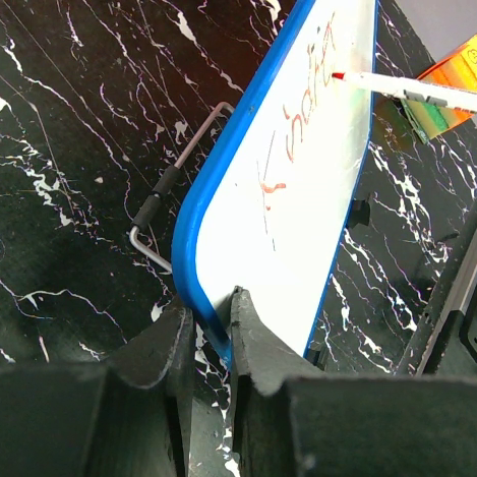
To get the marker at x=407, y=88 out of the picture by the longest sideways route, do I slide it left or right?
Left
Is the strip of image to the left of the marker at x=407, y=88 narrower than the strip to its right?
No
